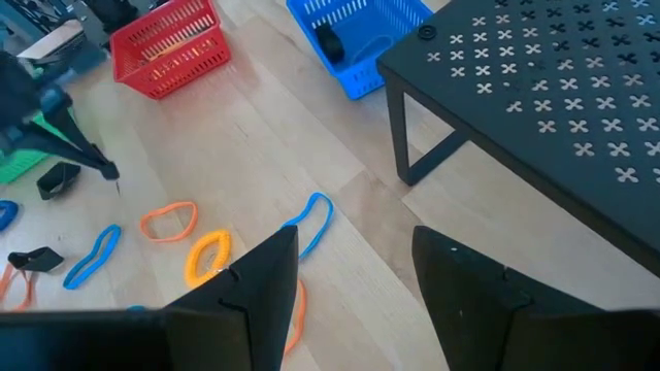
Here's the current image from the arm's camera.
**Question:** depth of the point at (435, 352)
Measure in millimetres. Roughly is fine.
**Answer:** 244mm.

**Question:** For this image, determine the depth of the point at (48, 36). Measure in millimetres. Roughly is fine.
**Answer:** 647mm.

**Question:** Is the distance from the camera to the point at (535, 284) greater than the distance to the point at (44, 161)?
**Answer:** No.

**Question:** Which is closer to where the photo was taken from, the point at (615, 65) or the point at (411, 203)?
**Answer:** The point at (615, 65).

